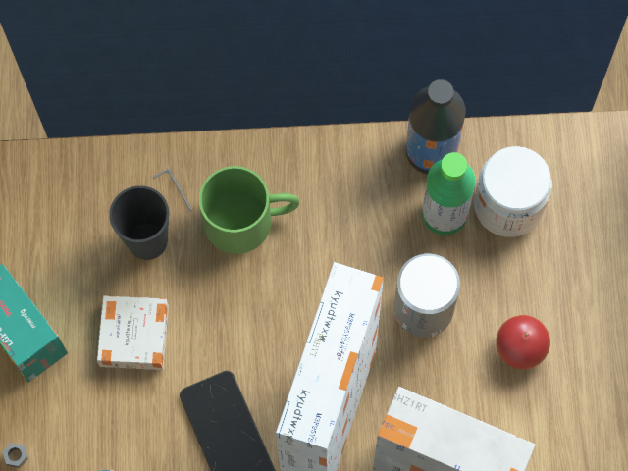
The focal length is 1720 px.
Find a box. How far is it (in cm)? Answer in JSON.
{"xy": [132, 333], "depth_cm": 207.9}
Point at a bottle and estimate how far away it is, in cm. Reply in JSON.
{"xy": [447, 194], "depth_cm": 202.6}
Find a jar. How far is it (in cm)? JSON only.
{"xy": [512, 191], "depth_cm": 206.2}
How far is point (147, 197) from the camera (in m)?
2.08
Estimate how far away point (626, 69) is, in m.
3.13
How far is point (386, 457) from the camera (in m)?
1.95
